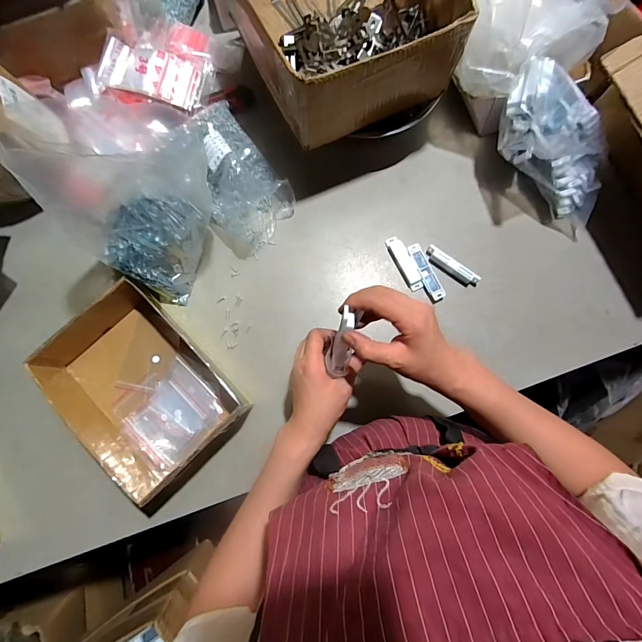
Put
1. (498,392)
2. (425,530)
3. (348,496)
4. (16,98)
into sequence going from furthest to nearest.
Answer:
(16,98)
(498,392)
(348,496)
(425,530)

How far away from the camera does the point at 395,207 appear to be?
0.581 meters

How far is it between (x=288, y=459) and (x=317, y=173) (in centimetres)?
49.8

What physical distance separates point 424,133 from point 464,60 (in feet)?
0.419

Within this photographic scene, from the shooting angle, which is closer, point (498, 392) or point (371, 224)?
point (498, 392)

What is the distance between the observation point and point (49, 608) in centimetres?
70.8

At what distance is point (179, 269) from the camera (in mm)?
522

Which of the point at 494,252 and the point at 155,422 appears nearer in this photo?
the point at 155,422

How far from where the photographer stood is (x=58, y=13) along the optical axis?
1.682 ft

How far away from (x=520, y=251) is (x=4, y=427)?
0.829m

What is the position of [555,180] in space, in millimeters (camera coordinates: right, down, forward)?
(352, -211, 525)

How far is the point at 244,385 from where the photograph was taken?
53.3cm

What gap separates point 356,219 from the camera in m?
0.569

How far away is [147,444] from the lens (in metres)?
0.495

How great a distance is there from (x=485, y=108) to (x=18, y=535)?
0.926 meters

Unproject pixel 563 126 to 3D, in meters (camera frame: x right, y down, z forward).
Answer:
(0.337, -0.271, 0.486)

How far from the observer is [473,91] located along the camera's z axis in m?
0.574

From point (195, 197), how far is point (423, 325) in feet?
1.279

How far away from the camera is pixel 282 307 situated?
55.2 cm

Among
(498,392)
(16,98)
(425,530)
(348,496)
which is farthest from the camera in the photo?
(16,98)

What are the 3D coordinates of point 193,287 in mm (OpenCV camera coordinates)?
(-201, -53, 551)

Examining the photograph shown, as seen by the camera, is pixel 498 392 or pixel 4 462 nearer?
pixel 498 392

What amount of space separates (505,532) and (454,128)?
60.0cm
